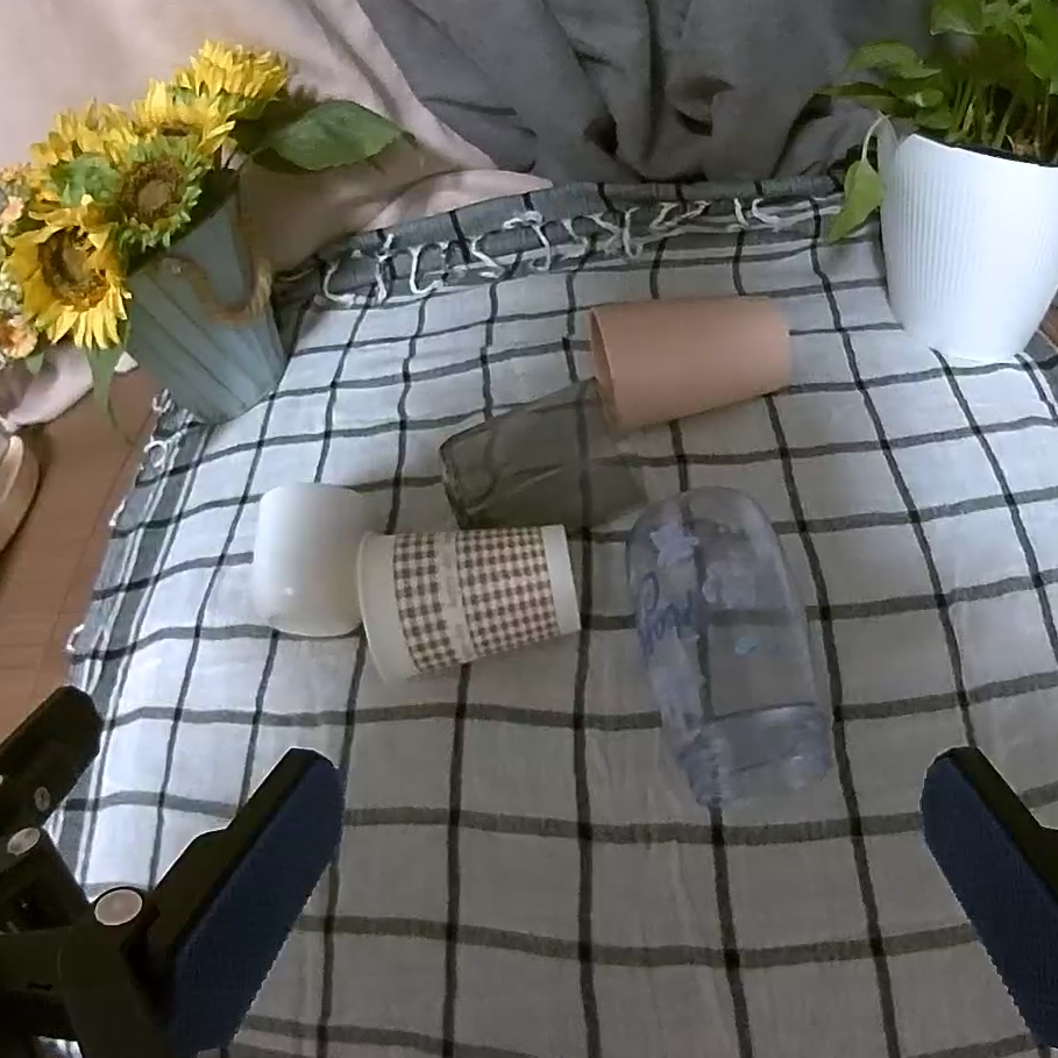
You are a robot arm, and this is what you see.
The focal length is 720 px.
> For the white plant pot located at (979,235), the stationary target, which direction must the sunflower vase located at (203,329) be moved horizontally in the image?
Options: right | left
right
> The checked cloth located at (546,965) is staying where it is; to get the tan cup located at (668,361) there, must it go farther from the camera or closer to it?
Options: farther | closer
closer
> is the checked paper cup located at (442,597) down or up from the sunflower vase located at (203,329) in the frame
Options: down | up
down
> For a robot that picked up the checked cloth located at (546,965), which way would it carry it to reach the white plant pot located at (979,235), left or right in the frame?
Options: left | right
right
